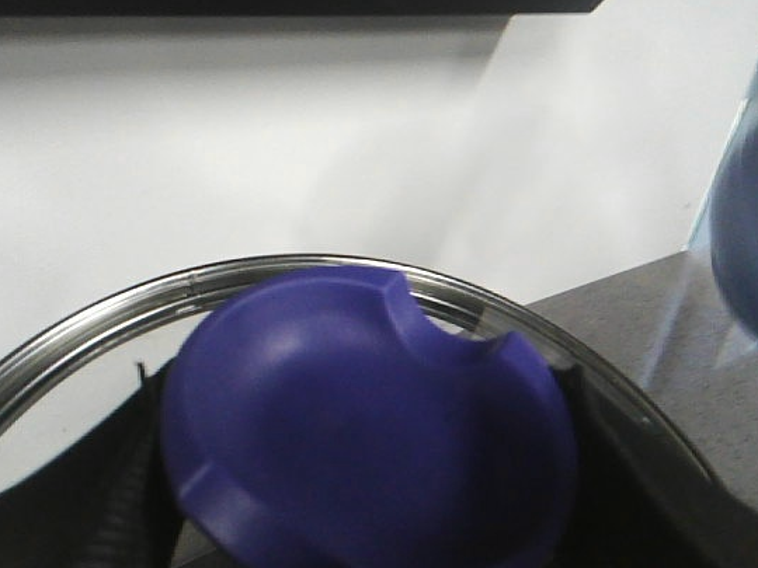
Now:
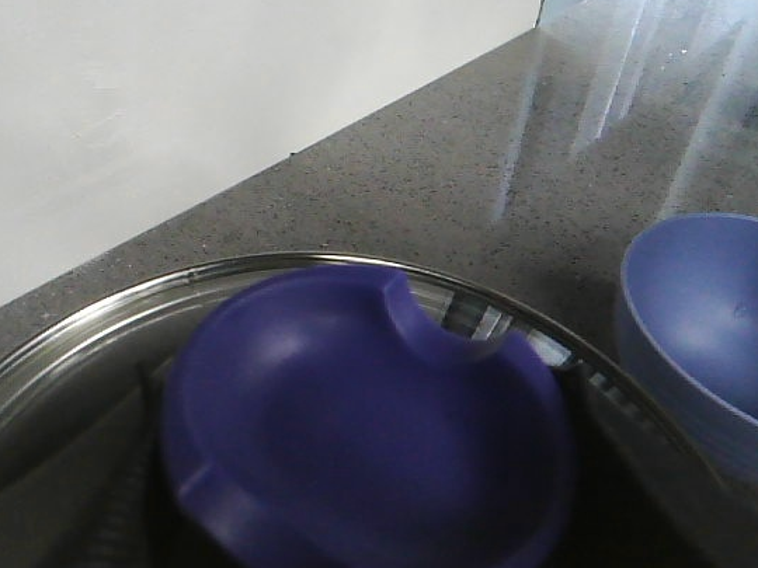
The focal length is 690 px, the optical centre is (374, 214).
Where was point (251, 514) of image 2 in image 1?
on the gripper
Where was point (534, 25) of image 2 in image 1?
[683, 248]
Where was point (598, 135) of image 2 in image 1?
[729, 357]
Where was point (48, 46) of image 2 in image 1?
[334, 238]
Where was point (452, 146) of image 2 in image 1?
[596, 343]
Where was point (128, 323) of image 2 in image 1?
moved
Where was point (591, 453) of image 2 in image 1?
on the gripper
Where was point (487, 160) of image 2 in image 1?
[625, 361]
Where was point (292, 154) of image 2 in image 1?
hidden
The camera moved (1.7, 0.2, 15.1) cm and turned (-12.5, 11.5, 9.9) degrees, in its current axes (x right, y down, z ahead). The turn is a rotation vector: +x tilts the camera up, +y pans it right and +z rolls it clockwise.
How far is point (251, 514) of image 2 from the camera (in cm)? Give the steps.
In image 1: it moves with the camera, so can't triangulate
Depth ~ 8.1 cm
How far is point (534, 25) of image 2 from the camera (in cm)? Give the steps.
In image 1: (683, 248)
Lens distortion: small
With the camera's turn undone = (683, 248) rotated by (12.5, -11.5, -9.9) degrees = (522, 59)
Parallax in y = 59 - 25 = 34 px
Pixels from centre = 59 - 214 = -155 px
Depth = (focal length * move down - pixels from centre * move ahead) / parallax = (690 * 0.2 - (-155) * 15.1) / 34 = (138 - (-2340.5)) / 34 = 2478.5 / 34 = 72.9 cm
